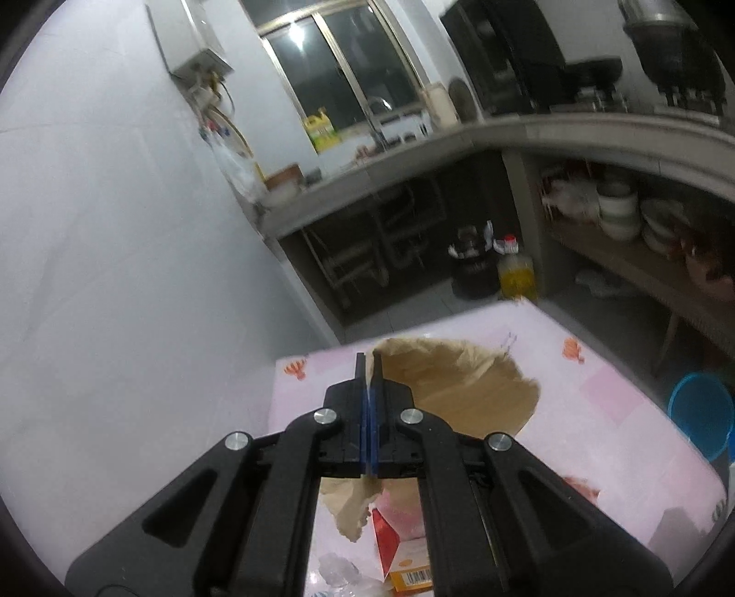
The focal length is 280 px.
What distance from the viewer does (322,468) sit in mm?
68

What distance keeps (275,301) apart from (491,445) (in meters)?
0.93

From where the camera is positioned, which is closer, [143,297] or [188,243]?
[143,297]

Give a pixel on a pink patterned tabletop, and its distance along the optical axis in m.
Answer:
(597,413), 0.258 m

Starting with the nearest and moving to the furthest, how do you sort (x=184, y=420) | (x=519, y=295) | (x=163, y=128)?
1. (x=184, y=420)
2. (x=163, y=128)
3. (x=519, y=295)

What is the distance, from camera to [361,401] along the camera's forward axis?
0.09 meters

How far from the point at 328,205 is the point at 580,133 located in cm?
87.6

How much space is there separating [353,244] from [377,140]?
0.59m

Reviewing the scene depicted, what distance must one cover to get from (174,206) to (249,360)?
40.3 cm

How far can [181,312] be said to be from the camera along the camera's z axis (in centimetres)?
43.6

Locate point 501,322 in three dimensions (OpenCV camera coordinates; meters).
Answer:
(0.248, 0.055, 0.489)

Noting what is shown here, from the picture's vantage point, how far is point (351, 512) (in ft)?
0.31

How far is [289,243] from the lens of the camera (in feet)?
4.01

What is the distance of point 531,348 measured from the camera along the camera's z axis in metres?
0.41

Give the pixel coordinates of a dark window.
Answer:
[336,72]

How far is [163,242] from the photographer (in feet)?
1.45

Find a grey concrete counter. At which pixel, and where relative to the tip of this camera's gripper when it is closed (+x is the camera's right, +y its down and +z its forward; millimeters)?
(528, 133), offset (460, -497, 501)

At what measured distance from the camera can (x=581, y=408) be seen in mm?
279

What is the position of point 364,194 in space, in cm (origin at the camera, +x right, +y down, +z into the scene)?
(-2.0, -37.6, 103.1)

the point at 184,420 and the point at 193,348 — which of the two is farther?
the point at 193,348
